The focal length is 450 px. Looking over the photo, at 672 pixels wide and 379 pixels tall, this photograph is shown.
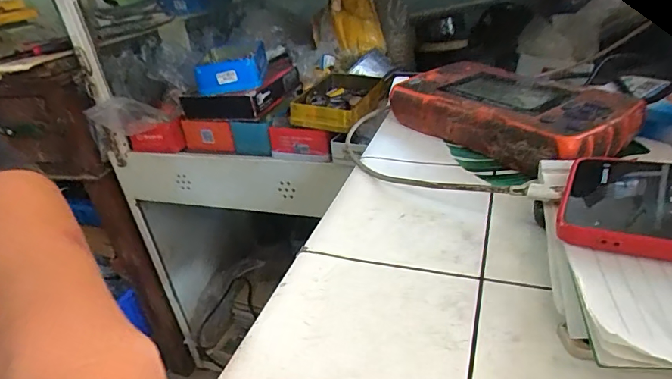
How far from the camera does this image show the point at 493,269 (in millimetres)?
239

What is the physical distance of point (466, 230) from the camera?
0.881 ft

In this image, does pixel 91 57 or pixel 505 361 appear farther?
pixel 91 57

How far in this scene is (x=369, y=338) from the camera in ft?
0.69

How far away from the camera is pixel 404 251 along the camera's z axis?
25.8 cm

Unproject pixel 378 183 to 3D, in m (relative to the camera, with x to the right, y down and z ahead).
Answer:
(0.031, -0.004, 0.323)

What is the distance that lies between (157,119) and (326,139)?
312 mm

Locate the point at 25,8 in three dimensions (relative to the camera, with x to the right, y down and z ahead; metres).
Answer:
(-0.540, -0.314, 0.780)

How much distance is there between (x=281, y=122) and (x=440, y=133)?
375mm

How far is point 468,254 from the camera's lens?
0.25 metres

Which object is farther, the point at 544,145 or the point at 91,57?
the point at 91,57

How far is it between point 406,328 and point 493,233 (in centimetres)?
8.9

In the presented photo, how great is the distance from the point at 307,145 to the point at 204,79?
199 mm

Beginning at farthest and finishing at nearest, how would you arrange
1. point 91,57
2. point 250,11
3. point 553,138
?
point 250,11 → point 91,57 → point 553,138

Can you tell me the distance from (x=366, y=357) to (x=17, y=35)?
0.85 meters

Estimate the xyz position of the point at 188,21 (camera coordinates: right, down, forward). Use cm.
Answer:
(-32.8, -37.3, 99.9)

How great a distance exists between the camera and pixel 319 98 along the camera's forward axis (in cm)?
70.5

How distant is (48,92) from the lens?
0.75 m

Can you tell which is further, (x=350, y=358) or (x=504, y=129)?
(x=504, y=129)

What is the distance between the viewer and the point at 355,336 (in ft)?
0.69

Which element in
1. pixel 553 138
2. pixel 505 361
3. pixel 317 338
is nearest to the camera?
pixel 505 361

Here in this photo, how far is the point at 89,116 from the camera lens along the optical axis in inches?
29.31

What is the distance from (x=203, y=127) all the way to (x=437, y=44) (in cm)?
50.6
